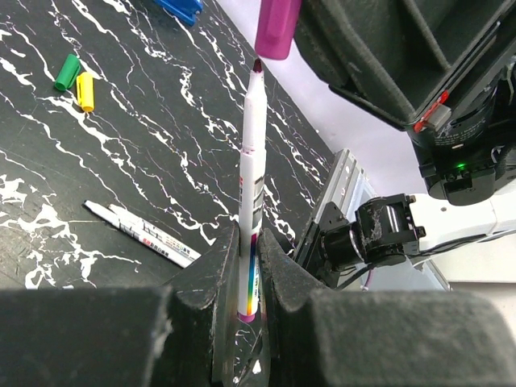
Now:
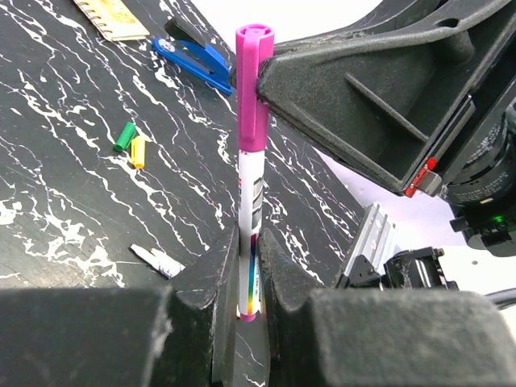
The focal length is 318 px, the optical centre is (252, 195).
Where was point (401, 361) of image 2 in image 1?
on the gripper
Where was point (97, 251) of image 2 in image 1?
[45, 210]
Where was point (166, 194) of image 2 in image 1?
[123, 142]
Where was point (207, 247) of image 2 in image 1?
[174, 201]
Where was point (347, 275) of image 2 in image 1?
[317, 222]
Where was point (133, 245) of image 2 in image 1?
[87, 201]
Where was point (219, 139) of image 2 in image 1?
[182, 78]
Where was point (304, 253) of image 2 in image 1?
[275, 202]
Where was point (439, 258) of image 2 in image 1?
[410, 204]
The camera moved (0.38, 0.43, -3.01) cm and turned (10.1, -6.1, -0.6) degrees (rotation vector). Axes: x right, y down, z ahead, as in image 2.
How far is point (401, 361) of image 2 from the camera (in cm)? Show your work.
Match in image 1: it moves with the camera, so can't triangulate
Depth ~ 3.0 cm
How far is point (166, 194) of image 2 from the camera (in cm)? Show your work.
Match in image 1: (123, 142)
Lens distortion: small
Corrected for the turn = (123, 142) rotated by (-10.1, 6.1, 0.6) degrees = (163, 198)
Shift in y = 198 - 194 = 4 px, too small to triangulate
Depth ~ 38.1 cm
